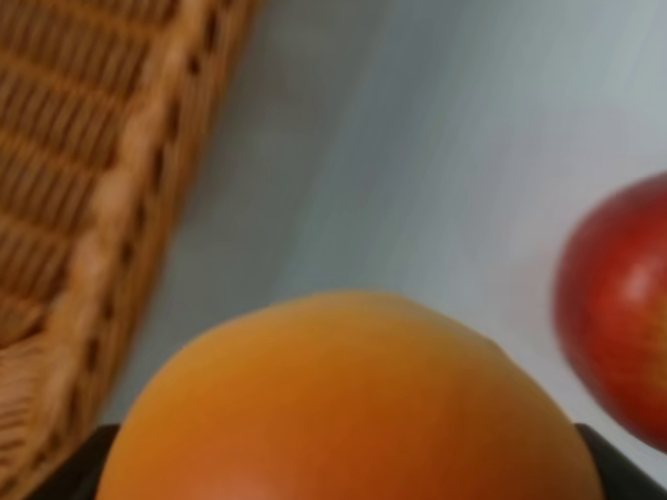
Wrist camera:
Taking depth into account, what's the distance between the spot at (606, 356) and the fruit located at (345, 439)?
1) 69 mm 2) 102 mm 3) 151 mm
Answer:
3
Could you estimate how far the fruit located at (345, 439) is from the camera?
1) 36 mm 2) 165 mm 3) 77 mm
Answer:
3
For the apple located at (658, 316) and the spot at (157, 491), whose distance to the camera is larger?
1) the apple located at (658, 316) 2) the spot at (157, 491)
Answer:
1
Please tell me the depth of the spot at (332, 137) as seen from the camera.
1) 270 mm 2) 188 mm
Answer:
1
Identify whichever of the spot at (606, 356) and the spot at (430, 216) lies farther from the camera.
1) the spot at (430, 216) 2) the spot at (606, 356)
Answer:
1
